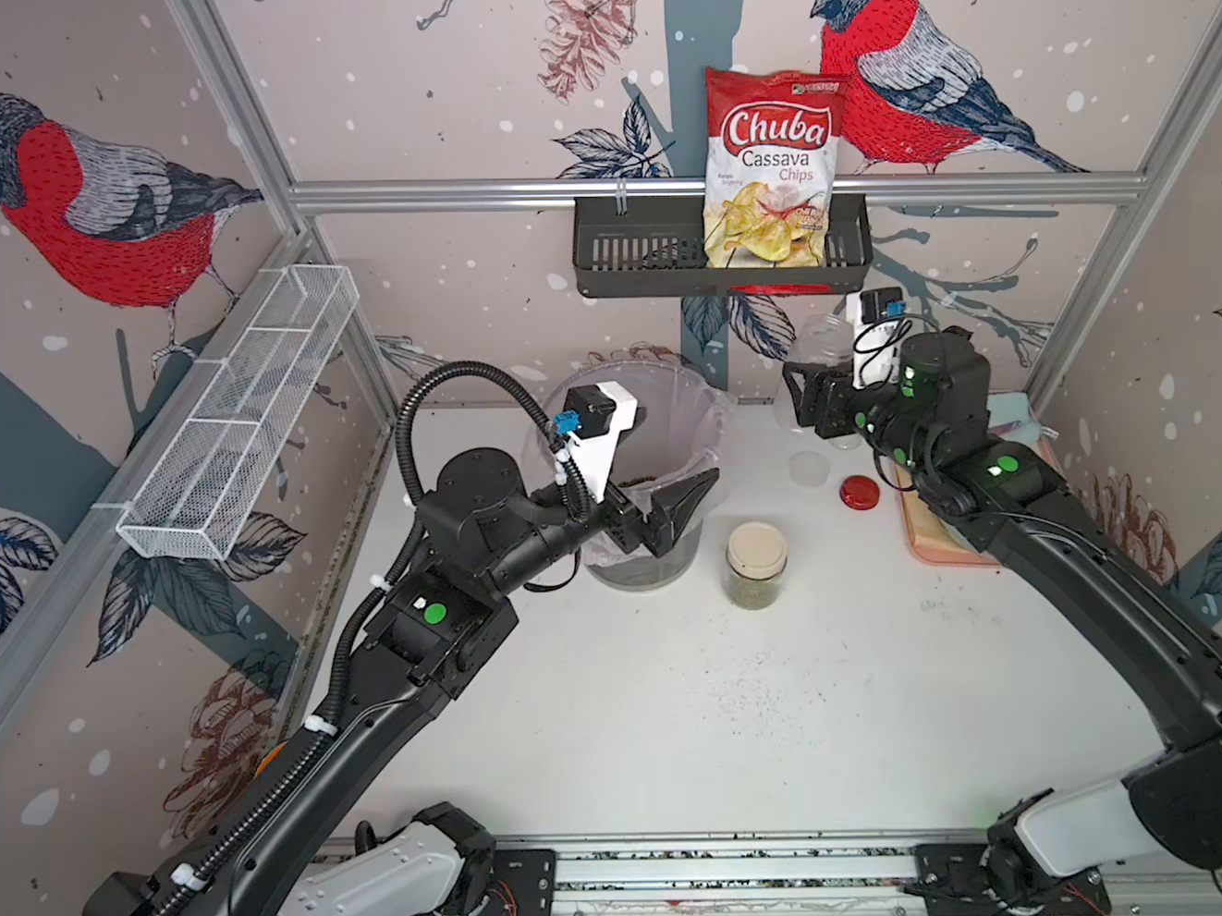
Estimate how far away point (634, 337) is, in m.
1.201
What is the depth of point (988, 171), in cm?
96.8
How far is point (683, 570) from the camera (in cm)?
99.5
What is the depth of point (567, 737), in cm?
86.2
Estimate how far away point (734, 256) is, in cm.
90.5
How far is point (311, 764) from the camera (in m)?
0.420
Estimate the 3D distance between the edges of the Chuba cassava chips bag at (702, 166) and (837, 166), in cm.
17.7
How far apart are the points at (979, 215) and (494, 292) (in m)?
0.779
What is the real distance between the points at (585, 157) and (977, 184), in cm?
56.3
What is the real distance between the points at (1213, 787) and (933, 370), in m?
0.323
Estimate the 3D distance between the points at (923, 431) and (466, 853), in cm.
57.3
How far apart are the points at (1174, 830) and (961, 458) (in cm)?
28.8
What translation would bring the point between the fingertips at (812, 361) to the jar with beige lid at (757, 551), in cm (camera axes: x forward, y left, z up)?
16.4, 4.1, -23.2
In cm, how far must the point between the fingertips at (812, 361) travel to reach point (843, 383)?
10.8
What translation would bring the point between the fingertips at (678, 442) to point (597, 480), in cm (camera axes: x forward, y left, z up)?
-8.0, 6.5, -3.2
